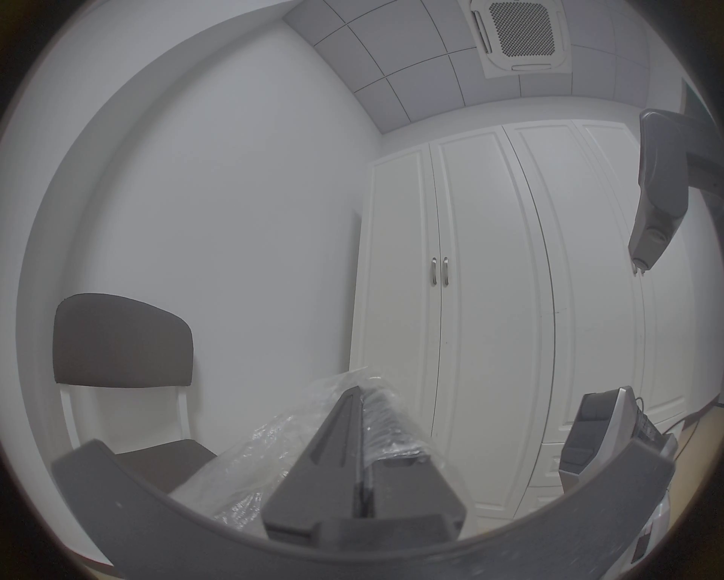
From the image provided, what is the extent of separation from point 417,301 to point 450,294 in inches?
5.16

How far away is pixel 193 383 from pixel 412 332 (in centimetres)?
80.6

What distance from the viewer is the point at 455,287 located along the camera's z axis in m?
0.68

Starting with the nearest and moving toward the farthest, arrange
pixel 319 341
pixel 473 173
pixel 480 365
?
pixel 480 365
pixel 473 173
pixel 319 341

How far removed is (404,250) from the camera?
0.83 m

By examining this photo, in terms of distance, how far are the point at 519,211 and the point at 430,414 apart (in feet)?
2.72

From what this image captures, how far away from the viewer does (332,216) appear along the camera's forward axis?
1120 millimetres

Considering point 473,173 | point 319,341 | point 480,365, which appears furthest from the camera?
point 319,341

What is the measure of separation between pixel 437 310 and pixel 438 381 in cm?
25.9

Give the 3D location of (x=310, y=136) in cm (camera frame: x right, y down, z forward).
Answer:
(-30.2, -93.0, 96.9)

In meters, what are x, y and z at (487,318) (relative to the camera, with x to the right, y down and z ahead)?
(0.432, 0.093, 0.596)

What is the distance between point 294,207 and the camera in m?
0.89

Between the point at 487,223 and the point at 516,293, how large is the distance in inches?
11.12

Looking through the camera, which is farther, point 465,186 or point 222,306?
point 465,186

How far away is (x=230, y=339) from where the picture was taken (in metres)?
0.62

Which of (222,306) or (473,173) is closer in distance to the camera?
(222,306)

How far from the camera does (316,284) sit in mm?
1003

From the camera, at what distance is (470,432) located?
53.1 centimetres

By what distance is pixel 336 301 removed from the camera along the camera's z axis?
3.681ft

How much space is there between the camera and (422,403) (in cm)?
65.2

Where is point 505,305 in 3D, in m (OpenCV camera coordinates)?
(0.487, 0.050, 0.568)

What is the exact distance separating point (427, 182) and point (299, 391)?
1.17m
